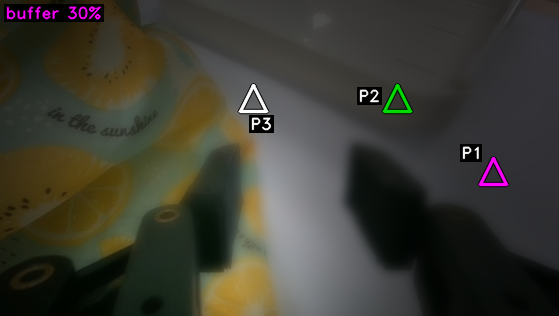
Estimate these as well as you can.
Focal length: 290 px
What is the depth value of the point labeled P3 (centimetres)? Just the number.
24.3
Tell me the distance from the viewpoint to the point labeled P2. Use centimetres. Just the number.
19.2
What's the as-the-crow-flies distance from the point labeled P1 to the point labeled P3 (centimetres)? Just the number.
18.1
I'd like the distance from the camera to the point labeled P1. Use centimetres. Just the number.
18.5
